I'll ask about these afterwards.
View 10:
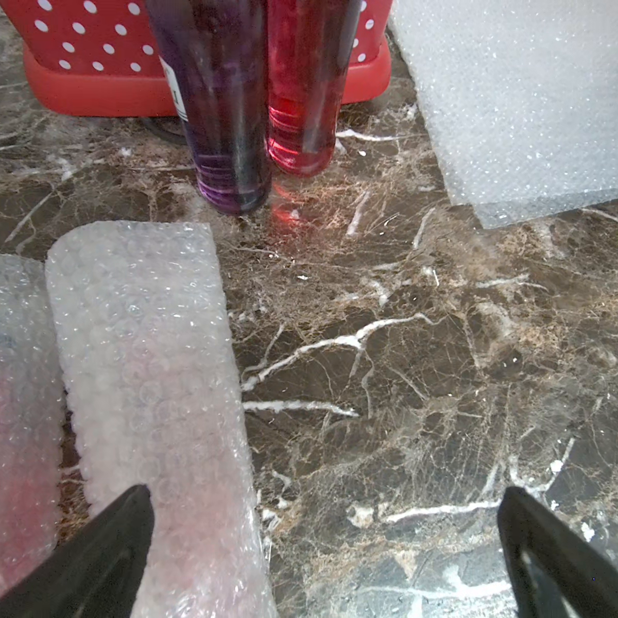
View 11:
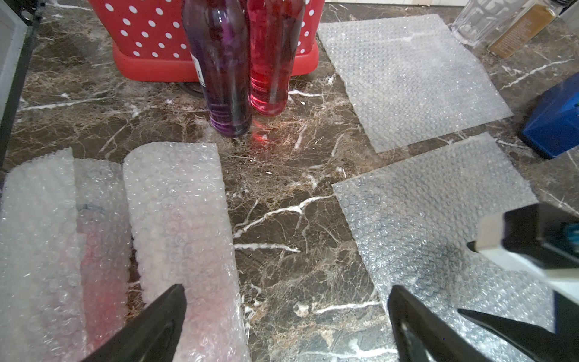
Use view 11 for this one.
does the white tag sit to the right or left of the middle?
Left.
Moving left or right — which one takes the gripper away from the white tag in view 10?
Right.
